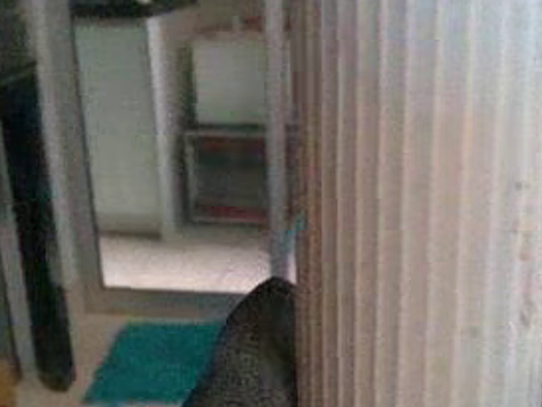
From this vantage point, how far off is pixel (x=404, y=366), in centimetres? 6.1 centimetres
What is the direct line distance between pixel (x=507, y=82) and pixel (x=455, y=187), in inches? 0.3 inches
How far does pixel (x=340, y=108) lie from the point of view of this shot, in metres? 0.062 metres
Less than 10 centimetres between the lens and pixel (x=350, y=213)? Yes
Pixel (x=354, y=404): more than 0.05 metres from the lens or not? Yes
